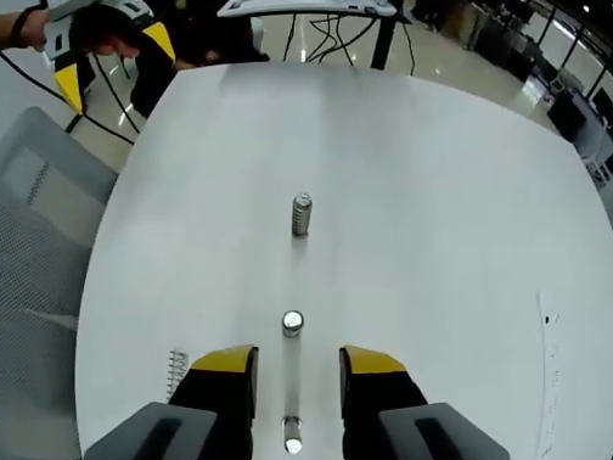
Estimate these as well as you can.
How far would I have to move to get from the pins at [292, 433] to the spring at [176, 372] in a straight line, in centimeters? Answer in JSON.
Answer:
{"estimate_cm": 11.3}
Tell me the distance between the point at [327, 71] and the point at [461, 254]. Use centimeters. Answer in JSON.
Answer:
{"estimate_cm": 37.3}
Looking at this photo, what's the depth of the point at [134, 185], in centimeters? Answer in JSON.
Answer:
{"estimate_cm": 26.5}
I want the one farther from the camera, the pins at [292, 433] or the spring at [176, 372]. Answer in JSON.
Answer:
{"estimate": "spring"}
